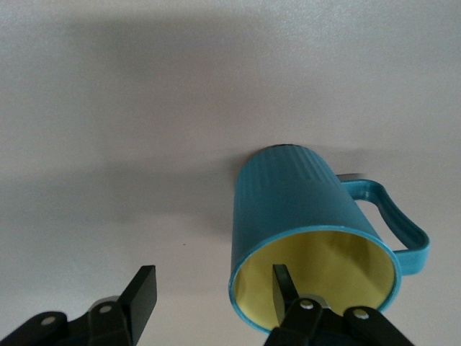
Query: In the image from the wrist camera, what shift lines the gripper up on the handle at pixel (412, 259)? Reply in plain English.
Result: Correction is 0.104 metres right and 0.018 metres up.
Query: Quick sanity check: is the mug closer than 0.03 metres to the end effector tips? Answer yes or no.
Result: No
